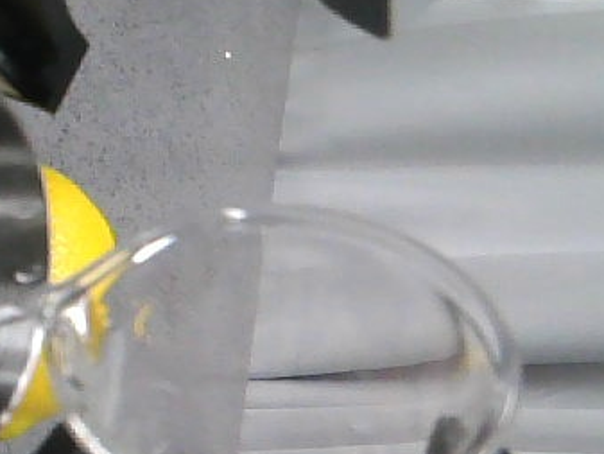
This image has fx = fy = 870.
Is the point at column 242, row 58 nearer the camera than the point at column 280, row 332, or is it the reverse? The point at column 280, row 332.
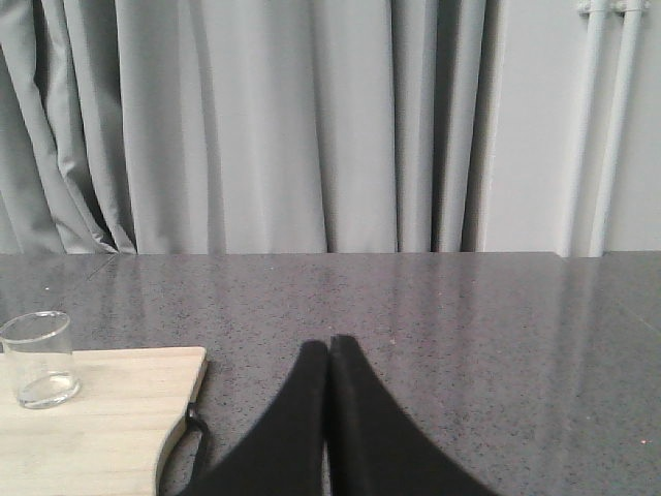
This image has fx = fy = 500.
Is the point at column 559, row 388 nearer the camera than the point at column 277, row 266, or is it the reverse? The point at column 559, row 388.
